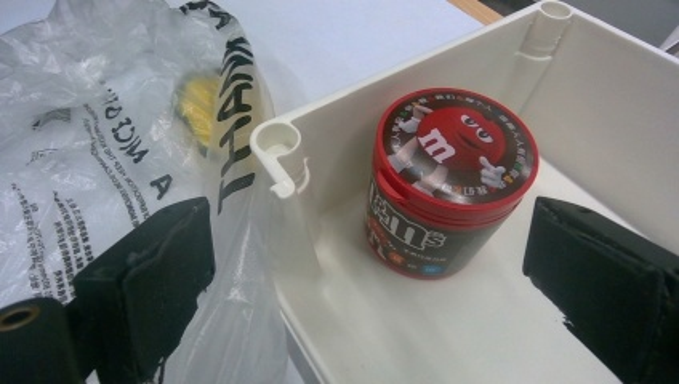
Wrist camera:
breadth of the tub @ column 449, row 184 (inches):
2.2
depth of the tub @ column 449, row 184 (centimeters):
12.6
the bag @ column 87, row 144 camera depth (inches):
8.3
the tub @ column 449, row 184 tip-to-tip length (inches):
3.6
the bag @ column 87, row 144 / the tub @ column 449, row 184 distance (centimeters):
21.2
